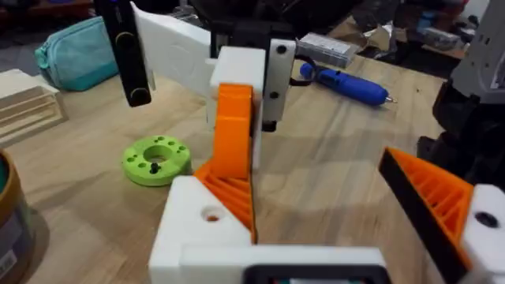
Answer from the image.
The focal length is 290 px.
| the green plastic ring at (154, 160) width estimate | 0.09 metres |
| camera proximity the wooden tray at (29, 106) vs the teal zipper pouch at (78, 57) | the wooden tray |
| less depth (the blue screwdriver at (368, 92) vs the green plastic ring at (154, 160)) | the green plastic ring |
